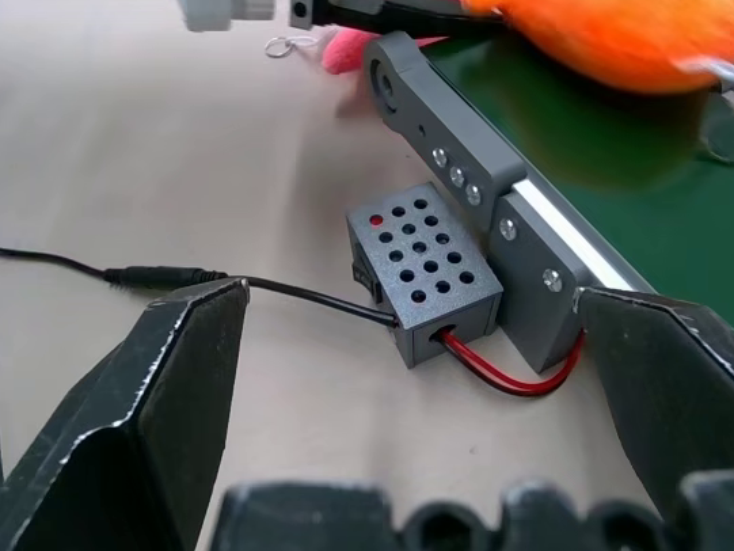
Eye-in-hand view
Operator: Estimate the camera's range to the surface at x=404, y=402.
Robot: 7.9 in.
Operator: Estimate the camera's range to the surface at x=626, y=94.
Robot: 7.6 in.
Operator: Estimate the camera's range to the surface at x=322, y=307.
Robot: 8.9 in.
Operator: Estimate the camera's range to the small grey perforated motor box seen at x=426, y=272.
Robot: 7.7 in.
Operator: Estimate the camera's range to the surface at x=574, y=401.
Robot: 7.8 in.
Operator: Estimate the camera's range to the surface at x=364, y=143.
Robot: 10.9 in.
